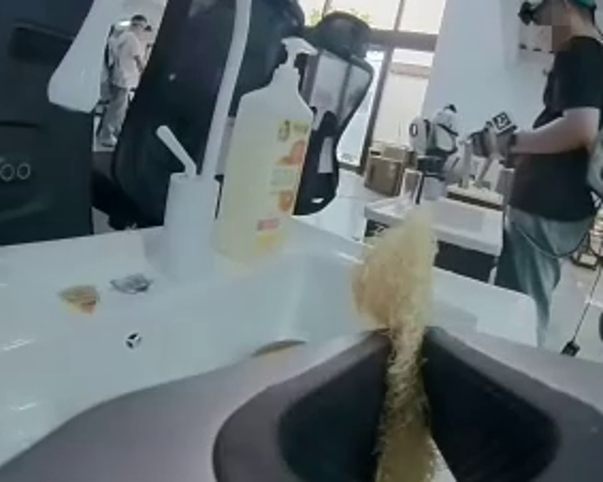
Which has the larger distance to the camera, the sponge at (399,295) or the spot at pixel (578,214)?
the spot at pixel (578,214)

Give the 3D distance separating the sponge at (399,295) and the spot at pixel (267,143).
The distance is about 33.8 cm.

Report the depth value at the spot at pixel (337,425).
It's 8.8 cm away.

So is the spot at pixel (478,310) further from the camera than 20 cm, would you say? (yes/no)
Yes

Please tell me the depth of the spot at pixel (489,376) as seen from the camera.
Roughly 7.2 cm from the viewpoint.

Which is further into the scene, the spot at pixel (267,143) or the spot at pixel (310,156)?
The more distant is the spot at pixel (310,156).

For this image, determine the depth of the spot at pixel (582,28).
Estimated at 63.6 cm.

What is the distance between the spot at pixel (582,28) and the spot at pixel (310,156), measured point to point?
My estimate is 115.7 cm.

